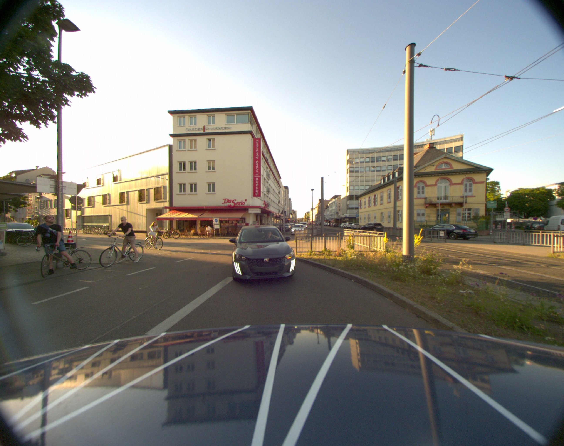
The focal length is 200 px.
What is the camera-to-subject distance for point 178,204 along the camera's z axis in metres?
25.6

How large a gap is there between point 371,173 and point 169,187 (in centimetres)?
6304

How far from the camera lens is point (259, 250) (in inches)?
213

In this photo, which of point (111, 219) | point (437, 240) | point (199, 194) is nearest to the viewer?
point (437, 240)

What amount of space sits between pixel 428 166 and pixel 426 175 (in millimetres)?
1424

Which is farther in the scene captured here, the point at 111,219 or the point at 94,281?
the point at 111,219

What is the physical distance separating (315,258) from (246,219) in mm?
17716

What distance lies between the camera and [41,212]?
50.5m

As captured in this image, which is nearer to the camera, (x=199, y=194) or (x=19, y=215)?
(x=199, y=194)

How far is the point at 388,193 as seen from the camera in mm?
37967

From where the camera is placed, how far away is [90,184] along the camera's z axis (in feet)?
121

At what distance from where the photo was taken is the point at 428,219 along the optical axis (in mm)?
30200

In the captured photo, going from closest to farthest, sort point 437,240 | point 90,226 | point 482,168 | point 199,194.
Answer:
point 437,240 < point 199,194 < point 482,168 < point 90,226

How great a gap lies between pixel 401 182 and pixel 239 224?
27.4 metres

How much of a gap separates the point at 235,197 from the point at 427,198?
2790cm

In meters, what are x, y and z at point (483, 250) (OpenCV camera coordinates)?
(11.25, 1.40, 11.12)

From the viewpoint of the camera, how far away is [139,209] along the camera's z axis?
2912 cm

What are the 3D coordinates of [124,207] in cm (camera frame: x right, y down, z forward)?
(-2497, -279, 3119)

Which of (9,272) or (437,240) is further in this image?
(437,240)

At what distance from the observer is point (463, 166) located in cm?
2850

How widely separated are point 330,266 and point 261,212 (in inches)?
822

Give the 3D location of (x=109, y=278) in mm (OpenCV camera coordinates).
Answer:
(-5460, 1682, 6214)

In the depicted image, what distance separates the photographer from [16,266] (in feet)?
25.0
